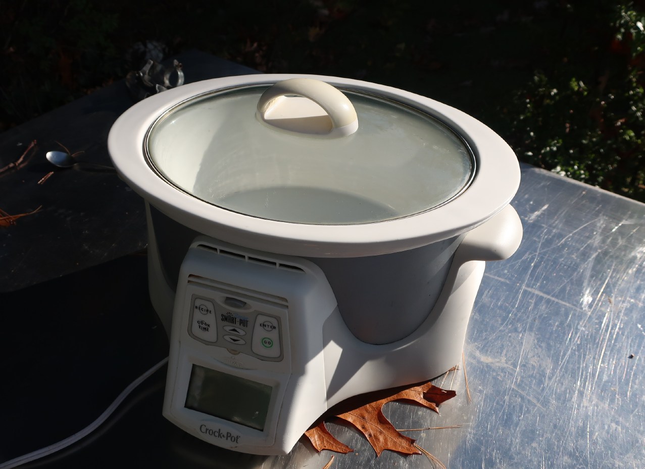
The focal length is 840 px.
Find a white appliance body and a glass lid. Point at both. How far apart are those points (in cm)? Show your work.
White appliance body: pixel (295, 340), depth ≈ 60.9 cm
Glass lid: pixel (310, 154), depth ≈ 70.3 cm
Difference in the image plane ≈ 14.5 cm
Depth difference = 70.3 - 60.9 = 9.4 cm
Distance = √(difference in the image plane² + depth difference²) = √(14.5² + 9.4²) = 17.3 cm
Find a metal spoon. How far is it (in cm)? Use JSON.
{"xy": [69, 161], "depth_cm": 98.1}
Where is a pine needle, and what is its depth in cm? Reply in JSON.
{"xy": [429, 428], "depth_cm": 69.5}
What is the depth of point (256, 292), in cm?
59.7
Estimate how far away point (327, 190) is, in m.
0.707
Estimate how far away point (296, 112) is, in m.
0.700
